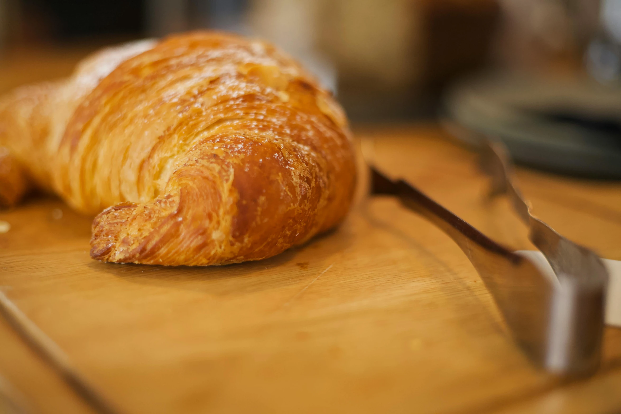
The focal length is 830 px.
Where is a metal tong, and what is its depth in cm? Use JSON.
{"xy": [520, 281], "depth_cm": 28.3}
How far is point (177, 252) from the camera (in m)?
0.320
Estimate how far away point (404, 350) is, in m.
0.281
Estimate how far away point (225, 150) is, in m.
0.330
